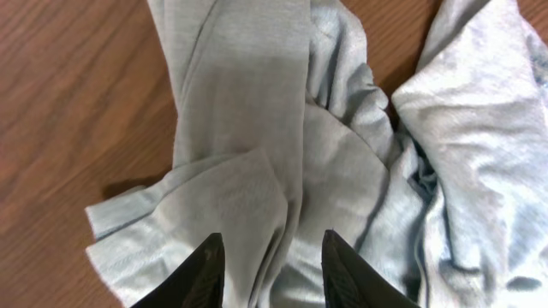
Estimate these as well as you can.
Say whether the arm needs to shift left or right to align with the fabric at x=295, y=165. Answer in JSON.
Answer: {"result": "right"}
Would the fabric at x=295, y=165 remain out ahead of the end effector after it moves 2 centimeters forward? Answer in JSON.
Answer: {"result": true}
